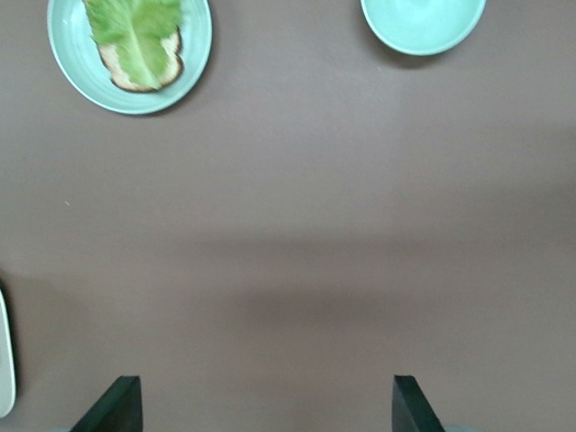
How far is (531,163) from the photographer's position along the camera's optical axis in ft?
1.72

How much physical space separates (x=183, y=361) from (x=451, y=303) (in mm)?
377

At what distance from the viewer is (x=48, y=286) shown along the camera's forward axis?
598 millimetres

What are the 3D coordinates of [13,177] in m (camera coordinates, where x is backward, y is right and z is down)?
(-0.578, -0.371, -0.052)

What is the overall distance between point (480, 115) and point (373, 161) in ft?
0.47

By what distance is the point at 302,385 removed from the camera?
590 millimetres

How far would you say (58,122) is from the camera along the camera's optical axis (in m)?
0.56

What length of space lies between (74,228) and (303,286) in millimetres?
323

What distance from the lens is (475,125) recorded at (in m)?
0.52

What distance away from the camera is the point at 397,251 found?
55.2 cm

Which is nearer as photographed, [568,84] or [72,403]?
[568,84]

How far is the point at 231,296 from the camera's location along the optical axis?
0.58 m

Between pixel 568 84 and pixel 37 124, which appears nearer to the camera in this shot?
pixel 568 84

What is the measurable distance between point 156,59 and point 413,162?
338 mm

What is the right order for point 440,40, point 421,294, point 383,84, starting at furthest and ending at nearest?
point 421,294 > point 383,84 > point 440,40

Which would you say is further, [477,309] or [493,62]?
[477,309]

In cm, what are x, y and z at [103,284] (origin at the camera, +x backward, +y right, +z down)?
(-59.1, -25.5, 9.5)

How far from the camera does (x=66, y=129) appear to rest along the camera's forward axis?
563 mm

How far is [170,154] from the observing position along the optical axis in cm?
55.8

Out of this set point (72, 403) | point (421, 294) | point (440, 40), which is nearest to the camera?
point (440, 40)

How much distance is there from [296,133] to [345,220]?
128mm

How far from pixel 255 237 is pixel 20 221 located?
327mm

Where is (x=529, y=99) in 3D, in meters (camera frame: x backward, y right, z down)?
(-0.514, 0.295, -0.142)
